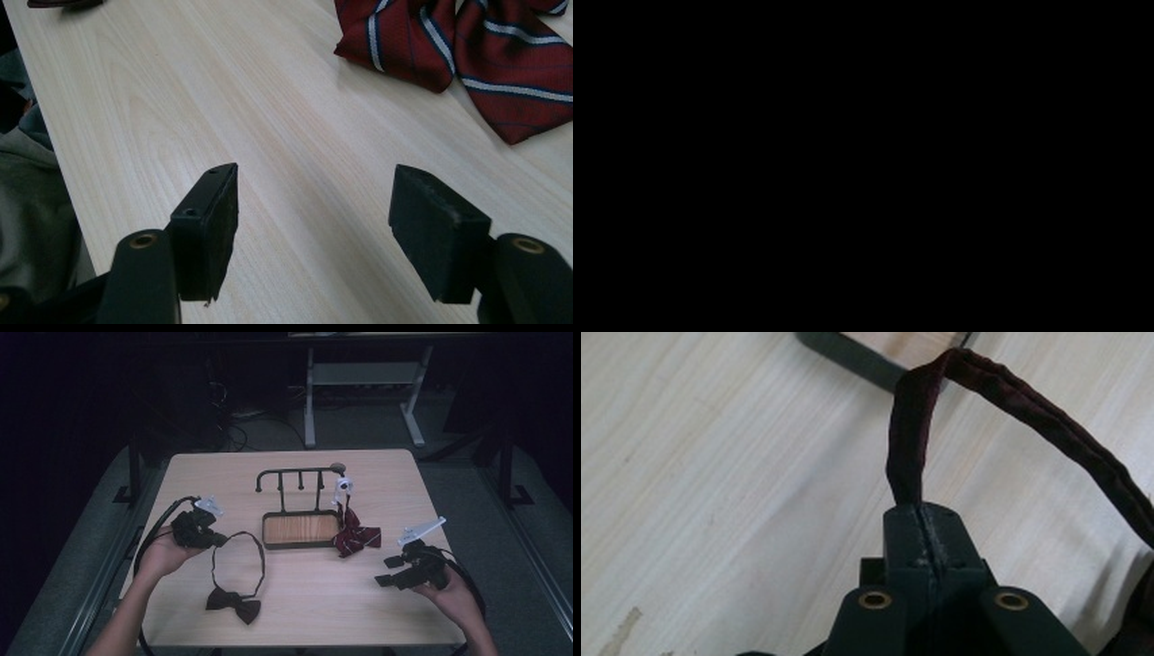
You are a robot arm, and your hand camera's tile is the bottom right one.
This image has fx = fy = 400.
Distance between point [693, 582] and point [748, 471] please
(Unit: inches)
2.4 in

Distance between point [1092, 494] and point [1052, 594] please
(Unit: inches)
2.3 in

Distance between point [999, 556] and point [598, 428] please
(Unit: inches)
8.8 in

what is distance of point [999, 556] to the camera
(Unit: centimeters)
19.7 cm

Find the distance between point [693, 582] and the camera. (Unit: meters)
0.199 m

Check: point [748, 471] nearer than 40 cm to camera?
Yes

